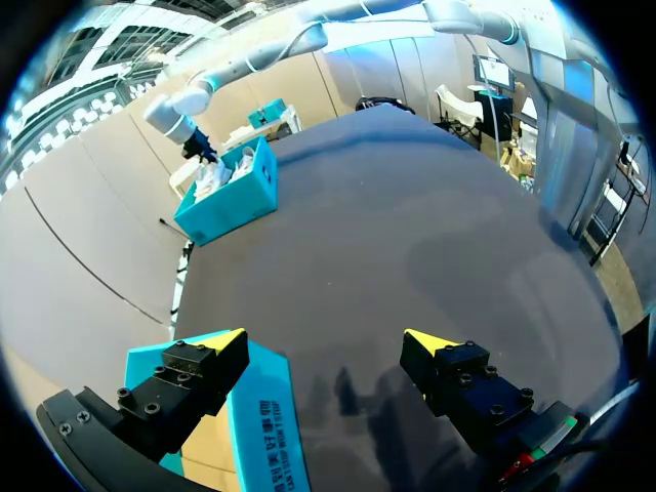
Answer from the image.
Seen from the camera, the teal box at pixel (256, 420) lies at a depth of 18.0 cm.
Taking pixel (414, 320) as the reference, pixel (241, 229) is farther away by 30.4 cm.
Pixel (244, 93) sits 187.7 cm from the camera.
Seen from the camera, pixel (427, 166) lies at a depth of 51.0 cm.
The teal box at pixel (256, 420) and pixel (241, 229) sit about 52.2 cm from each other.
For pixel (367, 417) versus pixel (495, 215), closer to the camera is pixel (367, 417).
